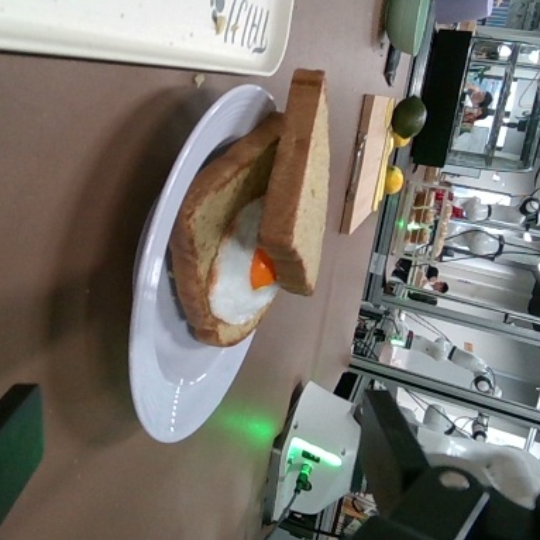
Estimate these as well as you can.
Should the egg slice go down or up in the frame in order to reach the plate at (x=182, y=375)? down
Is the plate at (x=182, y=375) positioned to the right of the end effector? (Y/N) N
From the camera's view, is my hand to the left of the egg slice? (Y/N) Y
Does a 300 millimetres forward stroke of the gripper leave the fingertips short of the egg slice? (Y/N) N
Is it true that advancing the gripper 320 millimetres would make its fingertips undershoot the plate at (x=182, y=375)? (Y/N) N
